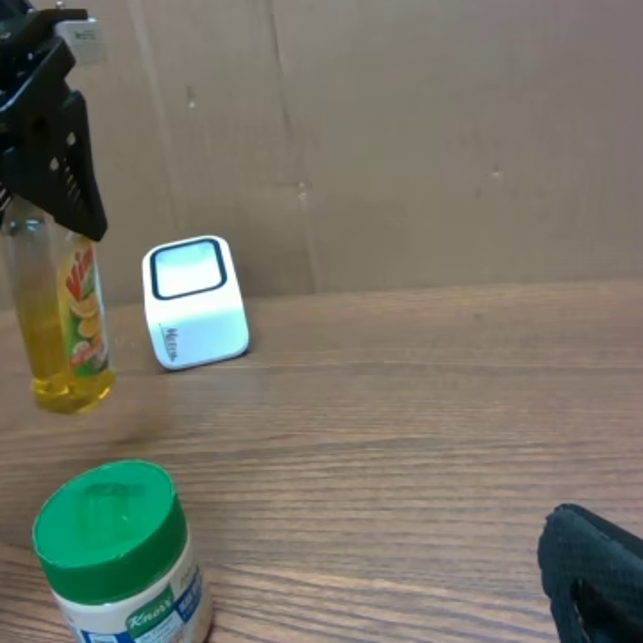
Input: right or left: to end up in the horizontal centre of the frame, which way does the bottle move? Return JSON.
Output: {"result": "right"}
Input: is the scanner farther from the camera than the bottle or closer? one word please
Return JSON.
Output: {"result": "farther"}
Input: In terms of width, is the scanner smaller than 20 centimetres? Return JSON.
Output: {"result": true}
